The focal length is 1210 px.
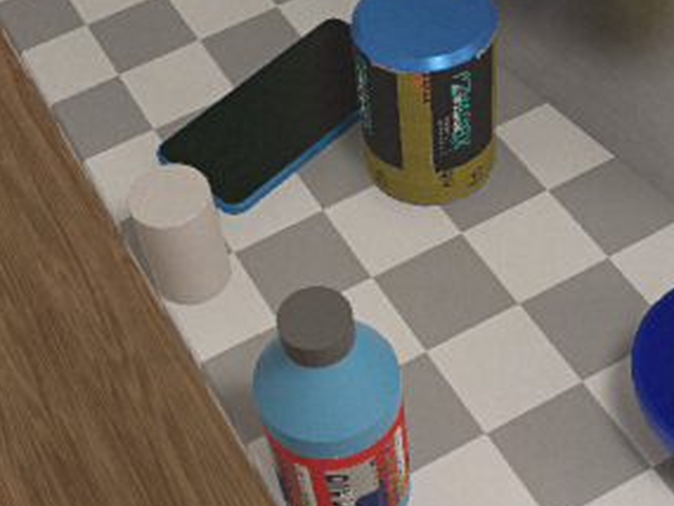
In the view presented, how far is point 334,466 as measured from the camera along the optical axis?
0.49 m

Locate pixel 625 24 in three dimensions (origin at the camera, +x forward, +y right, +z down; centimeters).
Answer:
(59.5, 14.1, -11.1)

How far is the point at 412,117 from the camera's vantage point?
0.62 meters

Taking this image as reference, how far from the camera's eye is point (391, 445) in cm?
50.6

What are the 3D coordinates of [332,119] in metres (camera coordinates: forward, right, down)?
(0.714, -0.003, -0.079)

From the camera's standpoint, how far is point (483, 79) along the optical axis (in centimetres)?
61.5

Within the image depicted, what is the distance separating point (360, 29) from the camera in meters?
0.61

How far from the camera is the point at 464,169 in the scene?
25.76 inches

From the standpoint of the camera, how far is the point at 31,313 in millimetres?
1799

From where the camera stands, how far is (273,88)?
735 millimetres

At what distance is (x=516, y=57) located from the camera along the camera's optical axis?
0.71 meters
